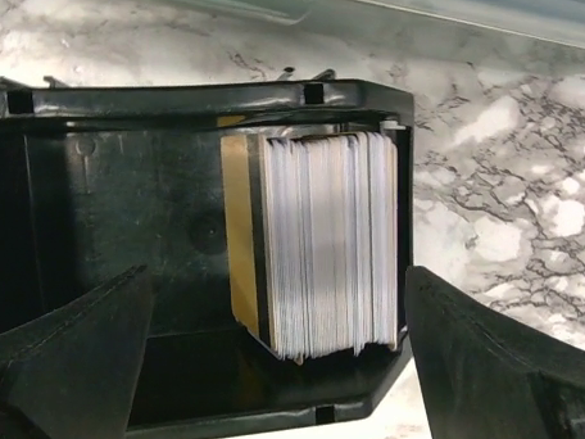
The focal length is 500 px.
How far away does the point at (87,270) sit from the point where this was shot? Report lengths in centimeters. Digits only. 23.3
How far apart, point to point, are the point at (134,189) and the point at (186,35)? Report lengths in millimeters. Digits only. 74
